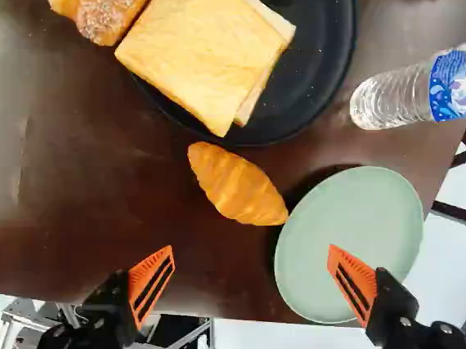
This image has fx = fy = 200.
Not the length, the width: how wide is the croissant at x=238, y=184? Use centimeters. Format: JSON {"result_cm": 6.4}
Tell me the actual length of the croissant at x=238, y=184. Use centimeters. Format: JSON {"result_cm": 13.2}
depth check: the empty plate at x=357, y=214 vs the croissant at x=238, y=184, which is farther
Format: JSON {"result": "empty plate"}
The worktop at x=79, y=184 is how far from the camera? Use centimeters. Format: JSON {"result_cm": 20.7}
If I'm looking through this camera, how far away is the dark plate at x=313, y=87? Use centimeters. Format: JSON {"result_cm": 22.9}
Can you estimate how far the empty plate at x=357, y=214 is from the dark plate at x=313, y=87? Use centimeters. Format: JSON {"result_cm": 18.8}
